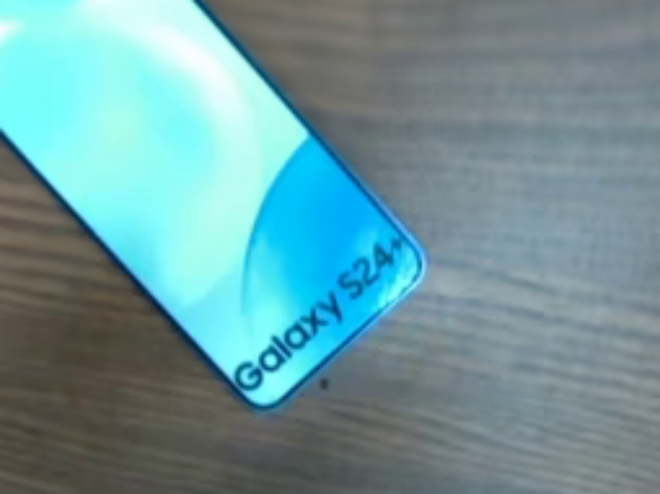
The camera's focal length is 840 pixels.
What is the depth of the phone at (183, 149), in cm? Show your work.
Real size ≈ 7.2 cm
Edge pixels: (92, 232), (263, 78)
Size in the image = sqrt((263 - 92)^2 + (232 - 78)^2) = 230 px
Distance = focal length * real size / size in the image = 840 * 7.2 / 230 = 26.3 cm
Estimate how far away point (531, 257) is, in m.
0.280
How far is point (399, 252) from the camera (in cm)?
26.9
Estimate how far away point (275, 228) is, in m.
0.266
